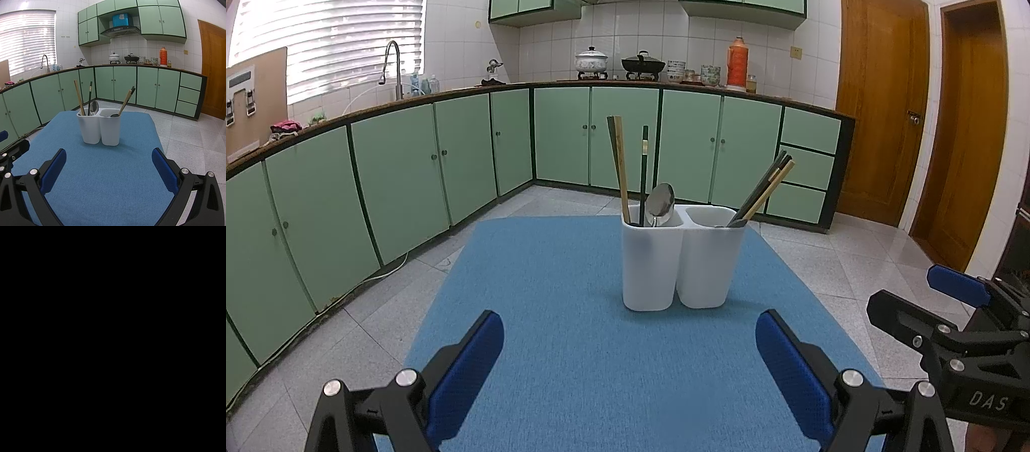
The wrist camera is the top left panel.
<question>Say which is nearer to the lens: the spot at (156, 58) or the pale speckled tile floor at pixel (195, 132).
[1] the pale speckled tile floor at pixel (195, 132)
[2] the spot at (156, 58)</question>
<answer>1</answer>
<question>camera to the spot at (59, 45) distance pls
[1] 2.73 m
[2] 1.75 m</question>
<answer>2</answer>
<question>I'm trying to tell which is farther from the camera, the spot at (108, 40) or the spot at (62, 108).
[1] the spot at (62, 108)
[2] the spot at (108, 40)</question>
<answer>2</answer>
<question>In this picture, how far from the camera is the spot at (117, 31)?
[1] 1.64 m
[2] 2.72 m</question>
<answer>1</answer>
